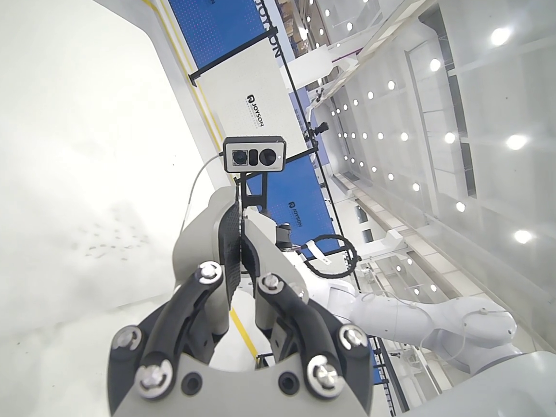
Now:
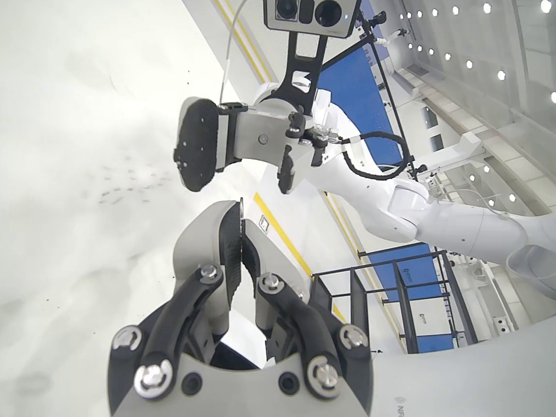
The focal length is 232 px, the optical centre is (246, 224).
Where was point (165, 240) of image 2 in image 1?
[134, 298]
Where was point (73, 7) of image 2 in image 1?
[97, 93]
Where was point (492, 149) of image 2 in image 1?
[412, 244]
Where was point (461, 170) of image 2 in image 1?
[389, 260]
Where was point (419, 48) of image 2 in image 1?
[352, 160]
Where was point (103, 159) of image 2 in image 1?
[96, 217]
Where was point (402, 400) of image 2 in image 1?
out of view
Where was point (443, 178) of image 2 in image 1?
[375, 266]
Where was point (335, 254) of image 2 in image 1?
hidden
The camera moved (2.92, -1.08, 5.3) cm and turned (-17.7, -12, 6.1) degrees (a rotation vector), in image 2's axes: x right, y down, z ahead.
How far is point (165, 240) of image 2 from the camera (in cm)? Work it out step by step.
Same point in image 1: (134, 298)
Lens distortion: small
Without the rotation = (134, 298) rotated by (17.7, 12, -6.1) degrees = (197, 229)
Shift in x = 197 - 165 = 32 px
Pixels from centre = 197 - 246 = -49 px
Depth = (focal length * move right - pixels from centre * move ahead) / shift = (232 * 2.92 - (-49) * 5.3) / 32 = (677.44 - (-259.7)) / 32 = 937.14 / 32 = 29.3 cm
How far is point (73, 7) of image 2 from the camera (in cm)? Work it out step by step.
Same point in image 1: (97, 93)
Lens distortion: too large to triangulate
Depth by eye ≈ 26.2 cm
